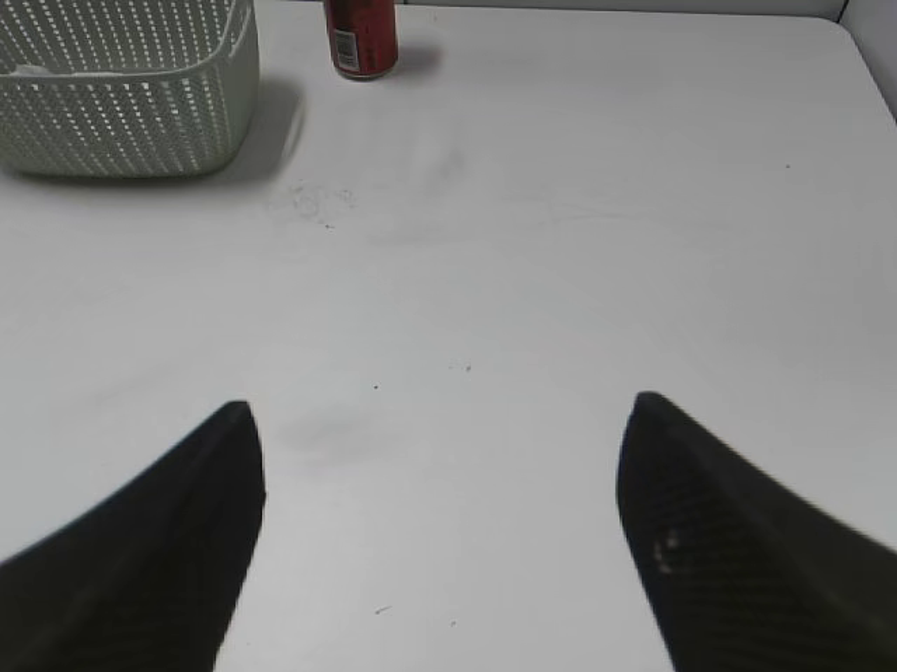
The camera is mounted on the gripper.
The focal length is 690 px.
The side of the gripper that the basket near 119,87 is on is the left.
Measured along the approach axis, the fingertips are short of the basket near 119,87 by 330 mm.
